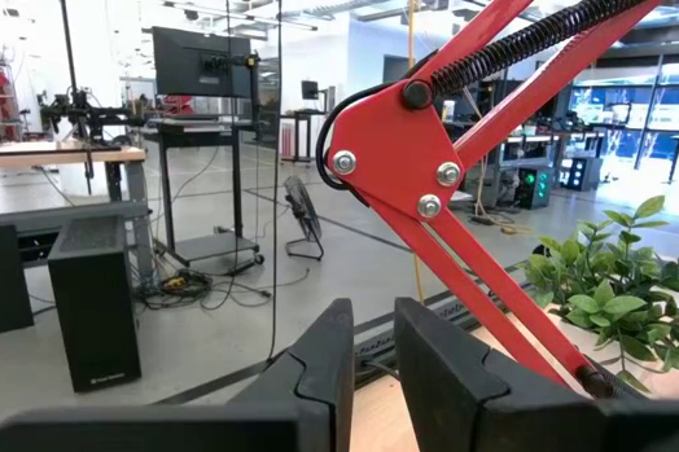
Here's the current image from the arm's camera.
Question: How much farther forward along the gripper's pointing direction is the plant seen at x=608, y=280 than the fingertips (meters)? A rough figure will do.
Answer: Roughly 0.22 meters.

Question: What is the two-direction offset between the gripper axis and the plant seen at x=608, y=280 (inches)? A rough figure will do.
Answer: 9 inches right / 4 inches down.

